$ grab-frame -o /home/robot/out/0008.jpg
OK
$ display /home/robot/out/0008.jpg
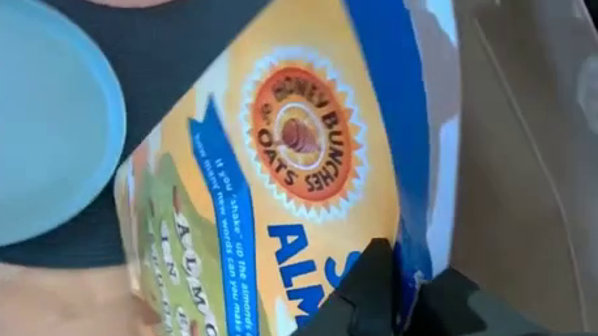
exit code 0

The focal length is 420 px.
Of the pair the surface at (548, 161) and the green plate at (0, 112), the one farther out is the green plate at (0, 112).
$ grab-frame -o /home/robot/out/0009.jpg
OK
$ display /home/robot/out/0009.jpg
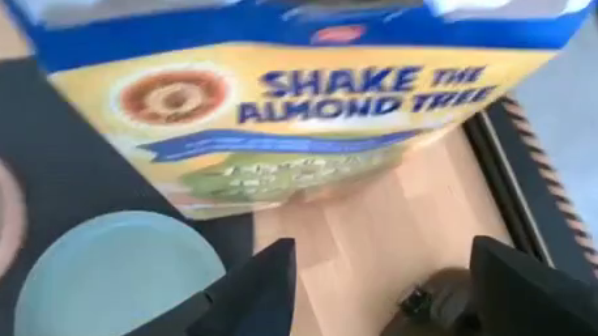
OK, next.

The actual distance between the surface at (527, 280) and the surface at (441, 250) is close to 40.3 centimetres.
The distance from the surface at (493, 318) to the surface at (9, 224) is 44.3 centimetres.
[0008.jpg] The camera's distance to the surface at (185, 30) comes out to 39.8 centimetres.
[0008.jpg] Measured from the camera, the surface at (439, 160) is 7.7 centimetres away.
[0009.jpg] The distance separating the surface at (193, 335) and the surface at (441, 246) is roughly 43.6 centimetres.
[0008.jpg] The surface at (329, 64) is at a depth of 11.1 centimetres.
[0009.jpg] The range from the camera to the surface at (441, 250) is 45.5 centimetres.
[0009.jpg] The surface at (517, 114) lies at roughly 49.5 centimetres from the camera.
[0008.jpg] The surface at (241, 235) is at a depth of 15.9 centimetres.
